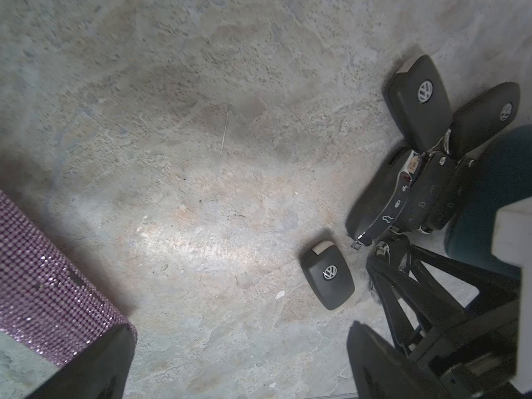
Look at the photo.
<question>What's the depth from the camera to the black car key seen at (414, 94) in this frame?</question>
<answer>15.4 centimetres</answer>
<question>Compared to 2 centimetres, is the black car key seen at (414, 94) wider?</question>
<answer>Yes</answer>
